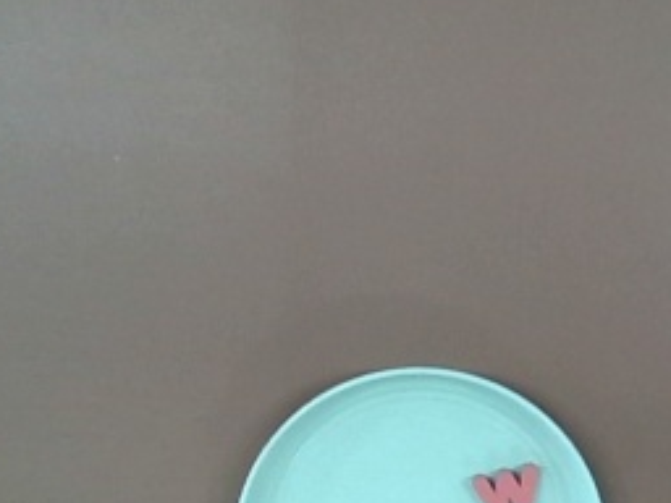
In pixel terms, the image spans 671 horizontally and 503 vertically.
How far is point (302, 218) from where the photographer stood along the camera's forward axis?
0.547 meters

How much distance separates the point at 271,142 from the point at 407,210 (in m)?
0.080

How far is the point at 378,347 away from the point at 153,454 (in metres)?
0.139

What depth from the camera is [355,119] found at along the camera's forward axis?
541 millimetres

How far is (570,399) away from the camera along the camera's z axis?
535 millimetres

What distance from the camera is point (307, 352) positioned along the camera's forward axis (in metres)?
0.551

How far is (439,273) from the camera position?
540 millimetres

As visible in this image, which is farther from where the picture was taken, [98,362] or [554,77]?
[98,362]

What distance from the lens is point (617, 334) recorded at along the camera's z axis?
530 mm

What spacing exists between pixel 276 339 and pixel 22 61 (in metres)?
0.199

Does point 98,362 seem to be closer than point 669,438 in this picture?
No

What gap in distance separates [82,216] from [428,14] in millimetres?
213

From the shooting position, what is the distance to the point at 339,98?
0.541m

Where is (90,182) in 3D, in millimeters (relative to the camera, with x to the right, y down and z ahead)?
(-130, -36, 560)

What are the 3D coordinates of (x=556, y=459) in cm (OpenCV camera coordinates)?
(11.8, 11.1, 52.6)

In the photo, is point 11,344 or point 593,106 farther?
point 11,344

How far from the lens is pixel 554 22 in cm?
52.6

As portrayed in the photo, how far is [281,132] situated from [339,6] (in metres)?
0.072

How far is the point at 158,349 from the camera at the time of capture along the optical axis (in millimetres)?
561

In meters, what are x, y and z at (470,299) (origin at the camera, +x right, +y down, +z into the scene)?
(0.073, 0.026, 0.539)

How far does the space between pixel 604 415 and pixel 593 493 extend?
44 millimetres
